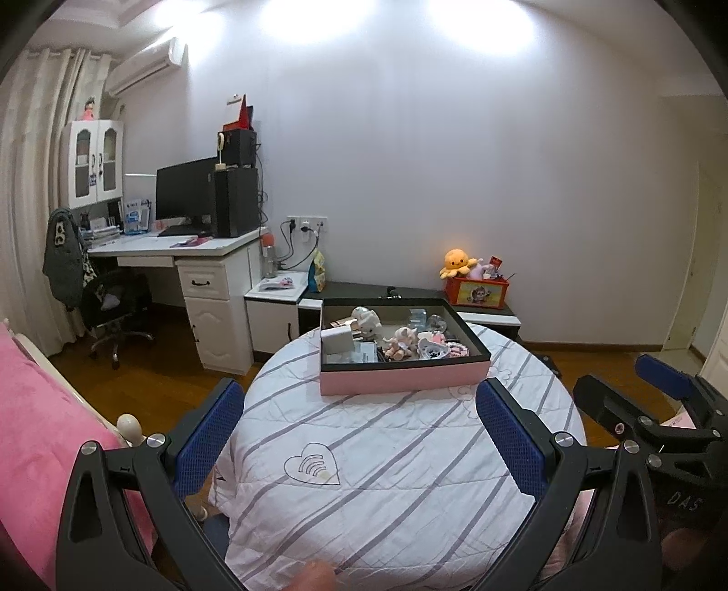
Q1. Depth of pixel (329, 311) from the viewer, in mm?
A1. Pixel (329, 311) sits about 608 mm away.

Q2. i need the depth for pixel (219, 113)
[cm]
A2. Around 136.6 cm.

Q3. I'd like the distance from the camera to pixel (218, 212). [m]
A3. 1.279 m, roughly.

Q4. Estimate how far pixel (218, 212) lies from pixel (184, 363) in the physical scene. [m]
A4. Around 0.942 m, point to point.

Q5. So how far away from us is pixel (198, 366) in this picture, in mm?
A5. I'd say 1466 mm.

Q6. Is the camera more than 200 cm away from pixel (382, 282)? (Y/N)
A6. N

